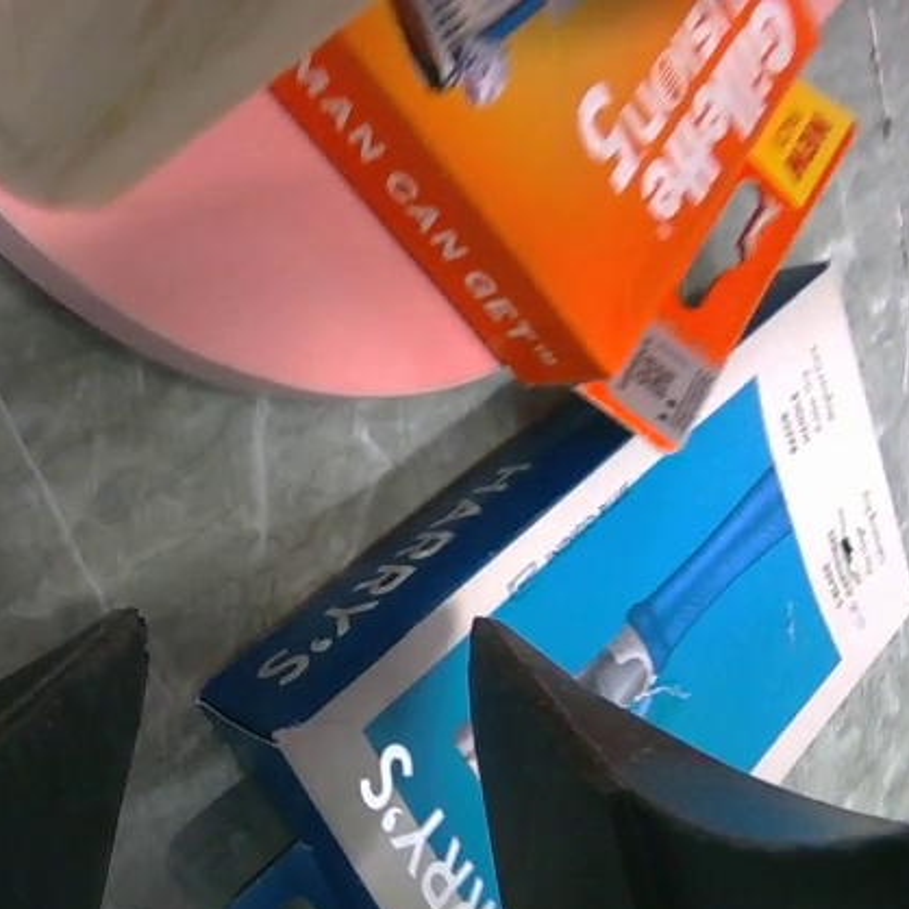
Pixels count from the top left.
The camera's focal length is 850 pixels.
### 39 mm forward along the gripper axis — would that still leave it short of the box near (x=601, y=172)?
Yes

### How far must the arm move sideways so the gripper is aligned with the box near (x=601, y=172)? A rough figure will do.
Right: 52 mm

### How far apart are the fingertips and the wooden post? A rough figure will do.
90 mm

